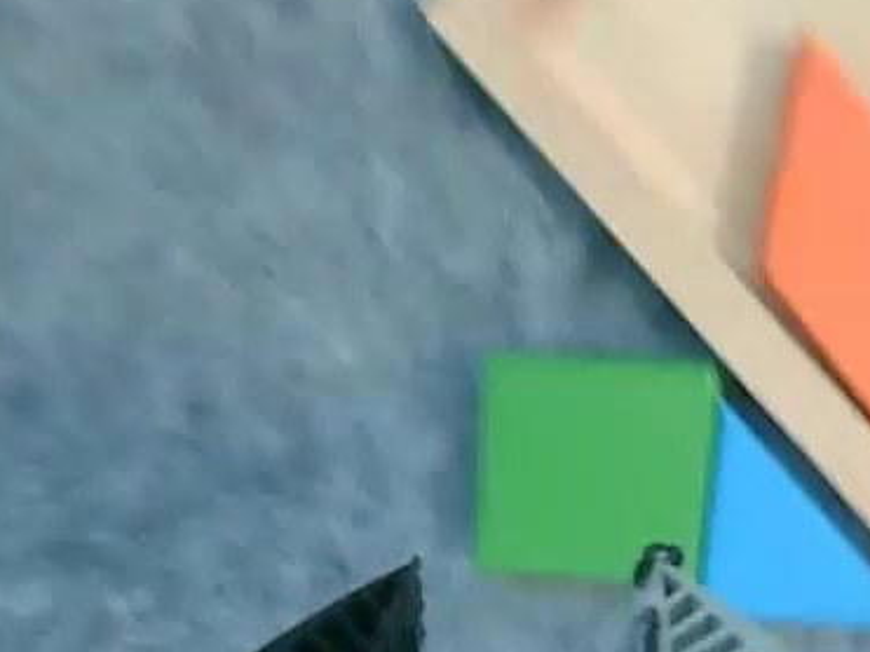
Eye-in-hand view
- If the photo were rotated 90 degrees counterclockwise, would the green square at x=596, y=446 appear below or above the blue triangle at x=779, y=561? Return JSON.
- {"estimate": "below"}
- The green square at x=596, y=446 should sit in the middle of the final image. Adding canvas is not allowed, only trimming: which side, right or left? Return JSON.
- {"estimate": "left"}
